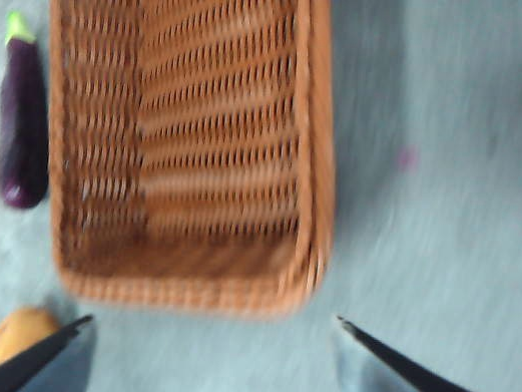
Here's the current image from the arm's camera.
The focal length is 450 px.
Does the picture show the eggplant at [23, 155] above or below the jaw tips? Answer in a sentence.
The eggplant at [23, 155] appears above the jaw tips in the picture.
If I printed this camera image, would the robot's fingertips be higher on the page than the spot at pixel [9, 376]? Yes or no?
Yes.
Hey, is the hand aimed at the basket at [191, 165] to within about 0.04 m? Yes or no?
Yes.
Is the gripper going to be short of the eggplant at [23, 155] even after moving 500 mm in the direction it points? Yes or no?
No.
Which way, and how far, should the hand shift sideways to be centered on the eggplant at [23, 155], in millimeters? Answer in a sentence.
The side-to-side move that centers the gripper on the eggplant at [23, 155] is 166 mm left.
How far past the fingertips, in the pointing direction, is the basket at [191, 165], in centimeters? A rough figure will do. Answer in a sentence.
The basket at [191, 165] lies ahead of the gripper tips, along the gripper axis, by 18 cm.
